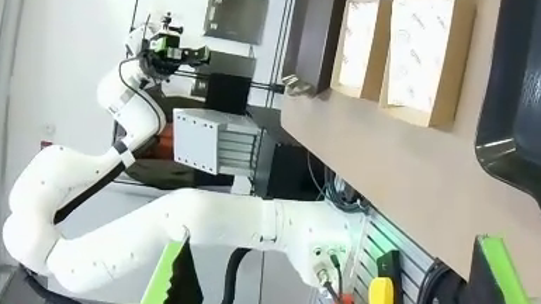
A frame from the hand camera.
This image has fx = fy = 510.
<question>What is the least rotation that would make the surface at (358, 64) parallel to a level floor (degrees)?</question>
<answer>4 deg.</answer>
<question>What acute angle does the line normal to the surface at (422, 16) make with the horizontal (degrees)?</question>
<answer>87 deg.</answer>
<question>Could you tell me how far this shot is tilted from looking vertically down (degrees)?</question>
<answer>77 deg.</answer>
